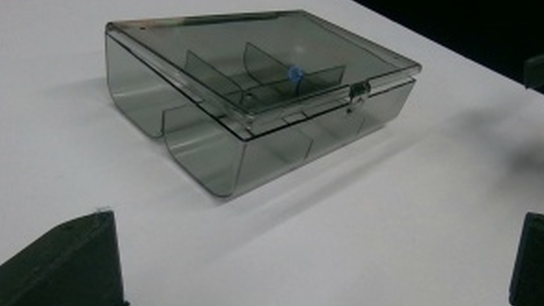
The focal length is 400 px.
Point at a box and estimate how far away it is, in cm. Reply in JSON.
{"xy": [257, 89], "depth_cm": 27.1}
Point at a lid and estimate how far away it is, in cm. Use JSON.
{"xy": [273, 63], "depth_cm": 32.7}
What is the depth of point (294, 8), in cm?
52.1
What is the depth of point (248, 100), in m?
0.261
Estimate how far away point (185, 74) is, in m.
0.200
